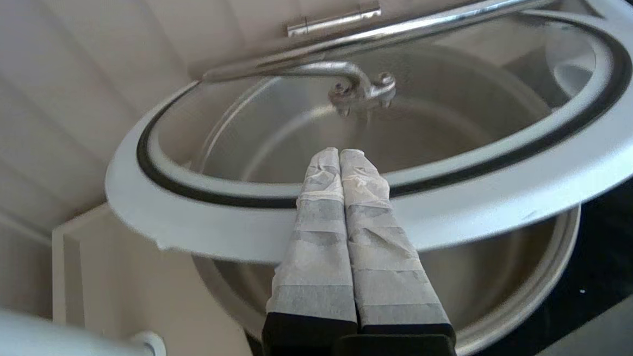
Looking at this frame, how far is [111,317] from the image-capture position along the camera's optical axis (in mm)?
398

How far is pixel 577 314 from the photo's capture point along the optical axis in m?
0.312

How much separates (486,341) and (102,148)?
0.437 metres

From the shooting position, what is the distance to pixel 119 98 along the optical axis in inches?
15.18

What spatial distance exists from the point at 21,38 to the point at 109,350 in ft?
0.938

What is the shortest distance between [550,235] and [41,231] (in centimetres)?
57.7

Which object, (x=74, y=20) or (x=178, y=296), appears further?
(x=178, y=296)

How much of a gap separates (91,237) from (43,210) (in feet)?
0.215

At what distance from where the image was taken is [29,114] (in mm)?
351

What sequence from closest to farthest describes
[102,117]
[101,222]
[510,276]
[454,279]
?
[510,276], [454,279], [102,117], [101,222]

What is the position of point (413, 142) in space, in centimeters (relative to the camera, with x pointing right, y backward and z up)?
(11.5, -42.4, 4.3)

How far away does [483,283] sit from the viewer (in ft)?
1.037

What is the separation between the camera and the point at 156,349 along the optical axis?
14.35 inches

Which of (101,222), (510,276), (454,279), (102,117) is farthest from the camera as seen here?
(101,222)

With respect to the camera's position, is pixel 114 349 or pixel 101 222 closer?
pixel 114 349

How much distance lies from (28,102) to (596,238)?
0.574m

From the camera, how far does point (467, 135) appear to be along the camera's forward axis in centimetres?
39.2

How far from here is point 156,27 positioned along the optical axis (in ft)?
1.159

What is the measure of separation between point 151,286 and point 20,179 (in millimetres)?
194

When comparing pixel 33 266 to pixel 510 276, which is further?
pixel 33 266

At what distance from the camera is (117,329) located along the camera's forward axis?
1.275 feet

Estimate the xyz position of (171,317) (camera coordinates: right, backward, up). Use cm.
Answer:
(-16.0, -38.3, -15.4)

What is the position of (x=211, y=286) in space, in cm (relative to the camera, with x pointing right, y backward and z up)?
(-8.3, -27.3, -8.5)
